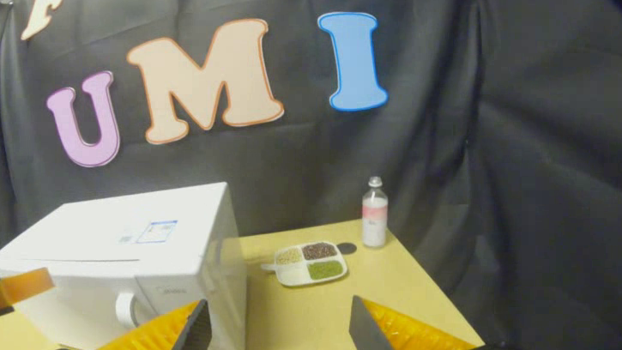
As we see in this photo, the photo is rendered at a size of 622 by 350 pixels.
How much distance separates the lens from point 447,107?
709mm

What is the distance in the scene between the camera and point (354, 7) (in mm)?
601

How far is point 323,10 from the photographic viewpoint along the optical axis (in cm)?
59.4

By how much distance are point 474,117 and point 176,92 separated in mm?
834

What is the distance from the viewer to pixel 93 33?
50.1 cm

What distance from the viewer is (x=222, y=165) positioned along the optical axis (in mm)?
678

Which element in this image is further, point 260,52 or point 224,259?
point 260,52

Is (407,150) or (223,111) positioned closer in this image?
(223,111)

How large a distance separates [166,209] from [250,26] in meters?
0.53

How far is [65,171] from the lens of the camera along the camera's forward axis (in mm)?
597

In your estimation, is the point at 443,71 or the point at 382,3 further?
the point at 443,71

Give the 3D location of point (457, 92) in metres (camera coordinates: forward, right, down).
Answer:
(0.687, 0.435, -0.276)

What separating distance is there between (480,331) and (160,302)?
1079 mm

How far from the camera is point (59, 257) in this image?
0.800 ft

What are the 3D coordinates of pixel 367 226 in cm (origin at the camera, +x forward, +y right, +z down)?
(62.3, 13.5, 13.5)

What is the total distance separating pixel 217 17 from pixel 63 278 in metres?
0.70

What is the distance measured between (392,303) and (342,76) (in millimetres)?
591

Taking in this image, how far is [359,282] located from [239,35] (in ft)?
2.29

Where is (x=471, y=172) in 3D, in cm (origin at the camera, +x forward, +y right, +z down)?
(75.5, 50.5, -1.6)

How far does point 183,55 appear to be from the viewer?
57.0cm

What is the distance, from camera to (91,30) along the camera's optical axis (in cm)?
49.4
